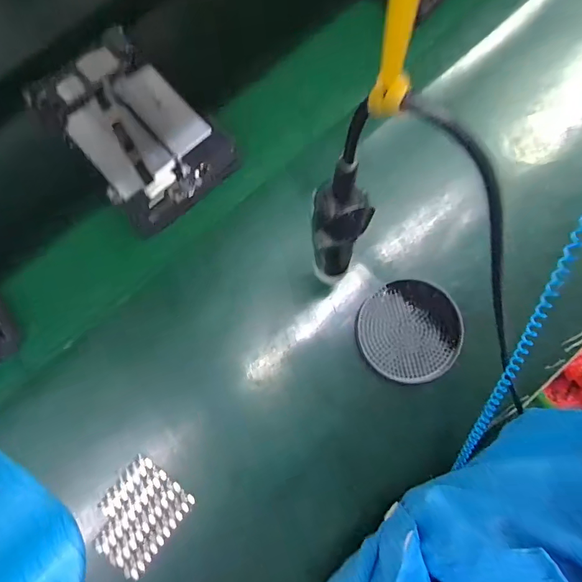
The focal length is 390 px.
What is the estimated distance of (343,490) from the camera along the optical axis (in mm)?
407

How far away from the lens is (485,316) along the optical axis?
45.3cm

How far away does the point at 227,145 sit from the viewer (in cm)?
46.1

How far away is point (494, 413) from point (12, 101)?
0.656 meters

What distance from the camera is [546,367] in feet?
1.435

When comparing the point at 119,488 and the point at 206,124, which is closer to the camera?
the point at 119,488

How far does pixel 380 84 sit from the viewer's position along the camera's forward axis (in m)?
0.128

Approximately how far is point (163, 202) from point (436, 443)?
41.2 cm

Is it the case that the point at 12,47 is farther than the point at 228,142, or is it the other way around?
the point at 12,47

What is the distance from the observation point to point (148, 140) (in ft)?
1.519

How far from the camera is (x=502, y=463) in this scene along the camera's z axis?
0.289m

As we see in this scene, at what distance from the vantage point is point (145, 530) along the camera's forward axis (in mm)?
411

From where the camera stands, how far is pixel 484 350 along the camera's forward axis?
450mm

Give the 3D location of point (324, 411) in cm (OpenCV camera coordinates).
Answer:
(3.7, 13.3, 43.1)

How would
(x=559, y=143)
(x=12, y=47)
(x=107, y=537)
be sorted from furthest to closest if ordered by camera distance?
(x=12, y=47) → (x=559, y=143) → (x=107, y=537)

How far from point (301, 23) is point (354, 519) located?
0.625m

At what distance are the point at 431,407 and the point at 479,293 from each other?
0.143m

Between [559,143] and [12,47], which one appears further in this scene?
[12,47]

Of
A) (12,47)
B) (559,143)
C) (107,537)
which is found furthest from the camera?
(12,47)

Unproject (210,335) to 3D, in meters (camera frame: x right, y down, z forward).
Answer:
(-0.098, 0.054, 0.478)

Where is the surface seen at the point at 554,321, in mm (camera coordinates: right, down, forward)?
(298, 35, 443)

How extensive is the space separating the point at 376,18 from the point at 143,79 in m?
0.310

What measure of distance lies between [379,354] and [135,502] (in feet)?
1.002
